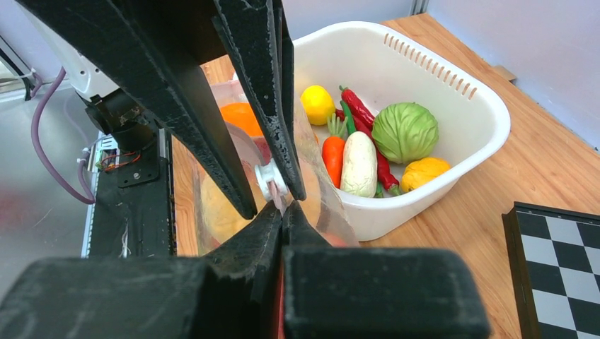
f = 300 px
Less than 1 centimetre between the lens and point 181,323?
No.
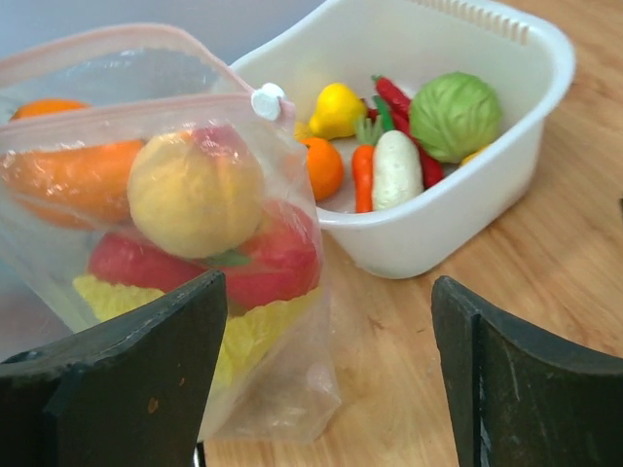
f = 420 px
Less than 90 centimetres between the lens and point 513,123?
Yes.
